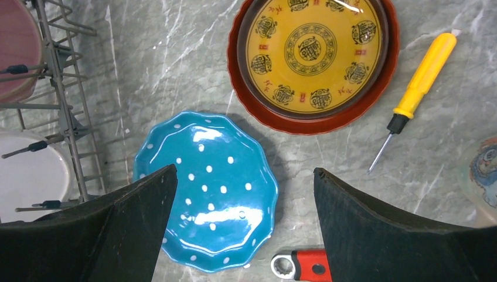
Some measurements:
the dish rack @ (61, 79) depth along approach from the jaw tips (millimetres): 160
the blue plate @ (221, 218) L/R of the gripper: left
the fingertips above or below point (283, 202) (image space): above
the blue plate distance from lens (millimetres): 316
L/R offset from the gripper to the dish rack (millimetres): left: 218
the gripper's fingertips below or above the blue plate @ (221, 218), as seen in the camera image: above
